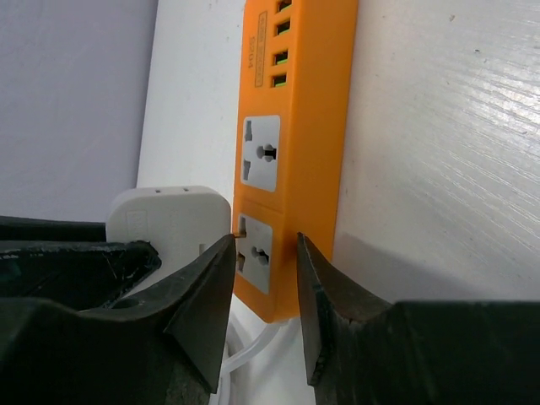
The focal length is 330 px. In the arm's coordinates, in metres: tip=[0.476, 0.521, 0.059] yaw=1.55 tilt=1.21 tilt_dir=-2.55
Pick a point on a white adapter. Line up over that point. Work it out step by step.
White adapter: pixel (182, 219)
Going straight down, the gripper lands at: (267, 241)
Offset right in the picture ~ -0.019 m
Offset up in the picture ~ 0.010 m
Picture right, in the arm's axes = (cos(yaw), sin(yaw)) = (cos(1.55), sin(1.55)) = (0.021, 1.000)
Picture up, in the arm's axes = (-sin(yaw), cos(yaw)) = (-1.000, 0.021)
Move = offset right * picture right + offset up * picture up = -0.019 * (0.021, 1.000) + 0.010 * (-1.000, 0.021) = (-0.010, -0.019) m
Target = tip + move = (0.476, 0.521) + (-0.010, -0.019) = (0.466, 0.502) m
Distance to move = sqrt((-0.010)**2 + (-0.019)**2) = 0.021 m
Lined up before the move (within 0.02 m)? 0.021 >= 0.02, so no
